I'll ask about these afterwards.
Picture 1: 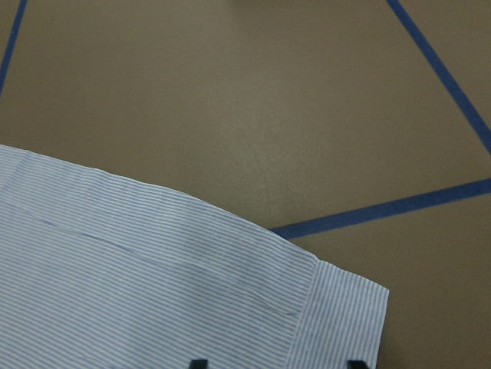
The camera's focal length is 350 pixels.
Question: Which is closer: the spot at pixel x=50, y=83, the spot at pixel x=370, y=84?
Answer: The spot at pixel x=370, y=84

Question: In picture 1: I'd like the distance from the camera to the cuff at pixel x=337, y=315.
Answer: 0.203 m

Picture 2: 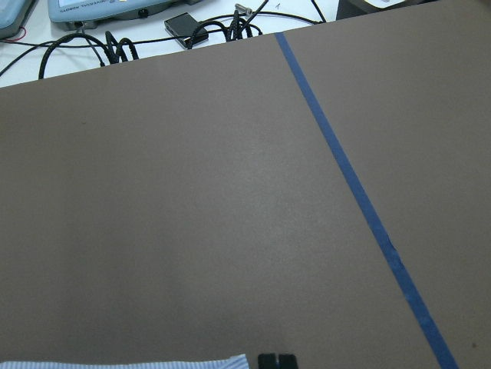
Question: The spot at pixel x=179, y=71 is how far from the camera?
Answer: 0.374 m

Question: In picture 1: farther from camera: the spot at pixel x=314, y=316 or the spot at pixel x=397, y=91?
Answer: The spot at pixel x=397, y=91

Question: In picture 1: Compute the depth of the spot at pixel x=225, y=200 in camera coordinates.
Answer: 0.253 m

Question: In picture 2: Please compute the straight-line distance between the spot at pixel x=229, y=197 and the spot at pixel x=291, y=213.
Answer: 0.050 m

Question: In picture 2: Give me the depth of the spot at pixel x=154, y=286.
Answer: 0.245 m

